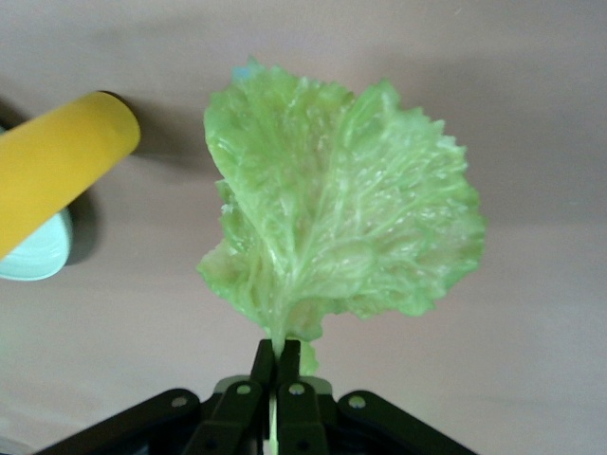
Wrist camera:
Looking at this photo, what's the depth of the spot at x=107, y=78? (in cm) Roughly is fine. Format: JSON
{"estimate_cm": 25}
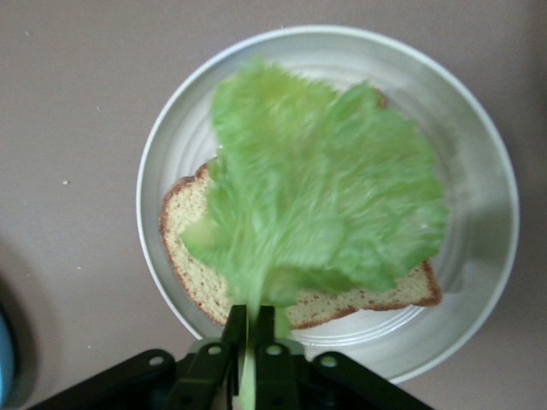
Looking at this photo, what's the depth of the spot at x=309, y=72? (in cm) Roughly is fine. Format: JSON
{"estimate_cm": 17}
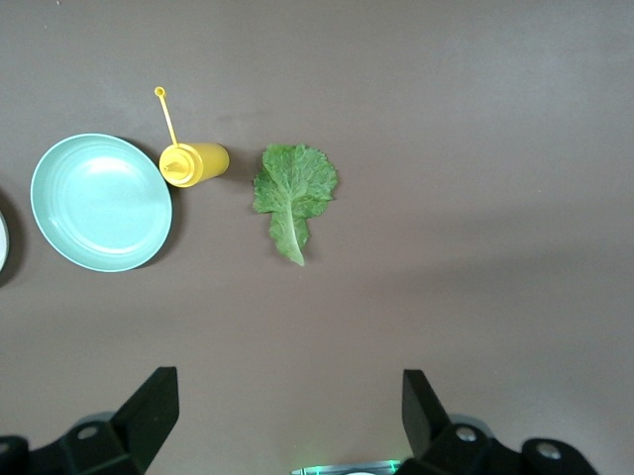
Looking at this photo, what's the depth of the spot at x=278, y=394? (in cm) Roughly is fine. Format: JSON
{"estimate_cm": 64}
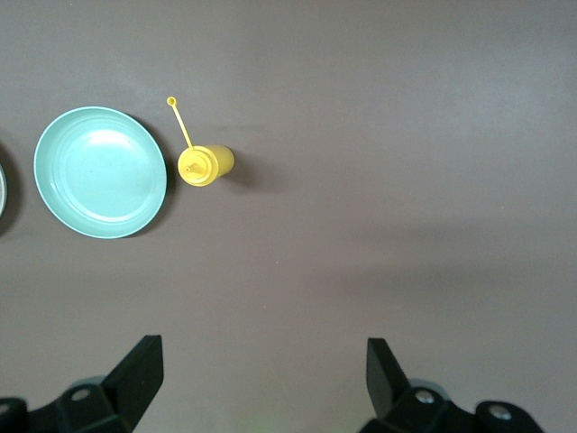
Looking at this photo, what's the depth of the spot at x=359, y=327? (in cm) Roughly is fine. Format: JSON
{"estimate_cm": 61}
